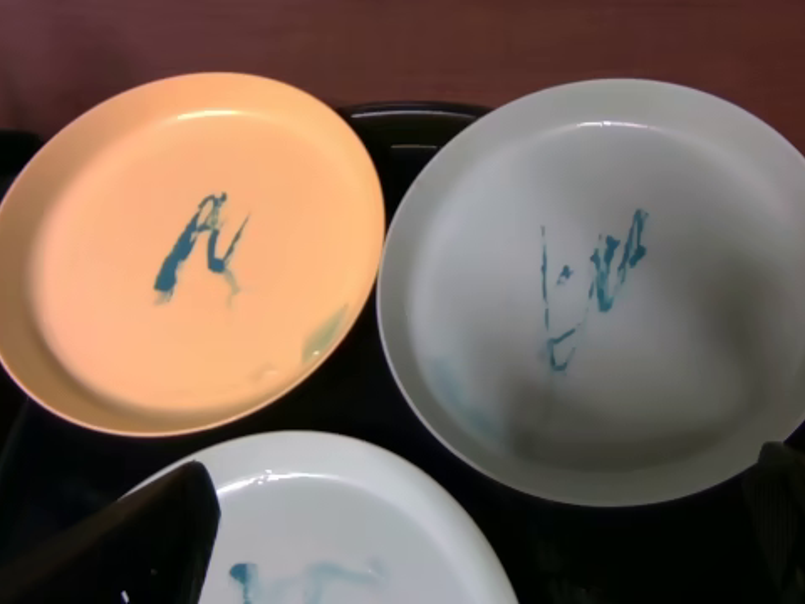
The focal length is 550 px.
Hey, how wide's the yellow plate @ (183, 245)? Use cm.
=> 17.8 centimetres
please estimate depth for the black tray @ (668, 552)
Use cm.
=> 19.6 centimetres
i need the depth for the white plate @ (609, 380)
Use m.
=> 0.213 metres
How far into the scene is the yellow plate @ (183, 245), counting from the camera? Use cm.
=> 26.2 centimetres
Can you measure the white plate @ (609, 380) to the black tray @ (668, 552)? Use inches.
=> 2.6 inches
